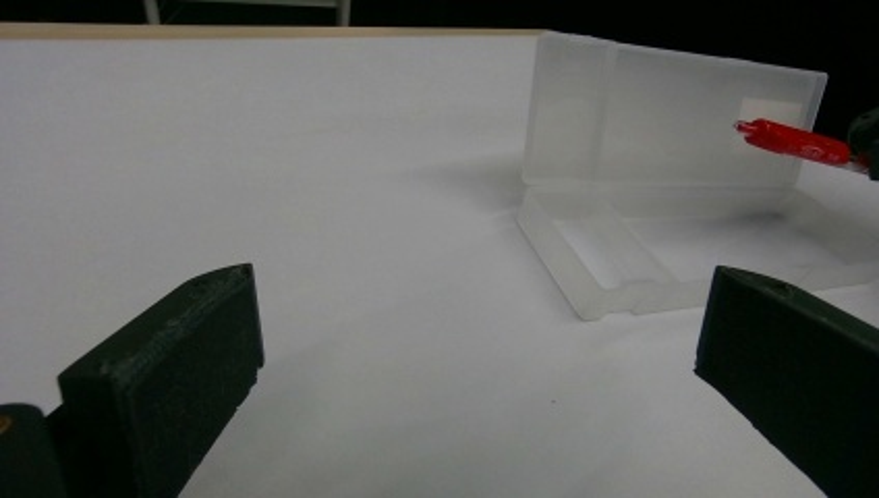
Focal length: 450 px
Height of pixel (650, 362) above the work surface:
0.0 cm
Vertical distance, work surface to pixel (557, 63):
7.3 cm
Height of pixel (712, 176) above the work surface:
2.1 cm
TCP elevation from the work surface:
6.1 cm
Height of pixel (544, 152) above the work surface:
3.0 cm
